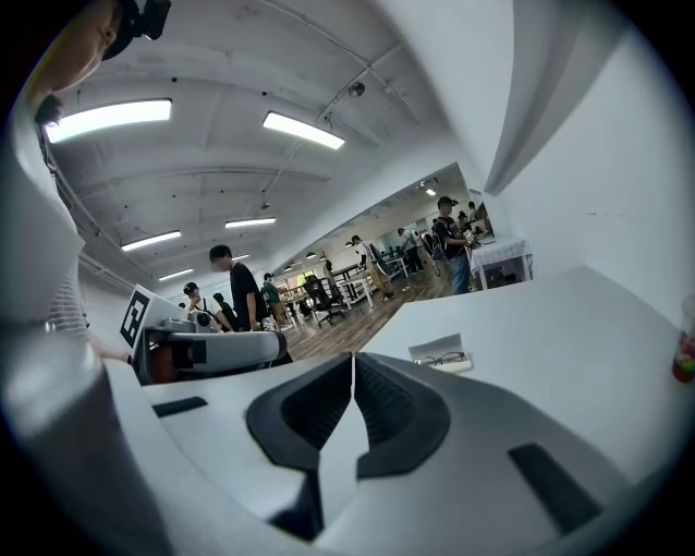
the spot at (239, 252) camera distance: 5.64 meters
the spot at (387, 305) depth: 3.45 meters
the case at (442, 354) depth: 0.41 meters
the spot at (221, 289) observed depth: 5.36 meters
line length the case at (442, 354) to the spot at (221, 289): 7.06 meters
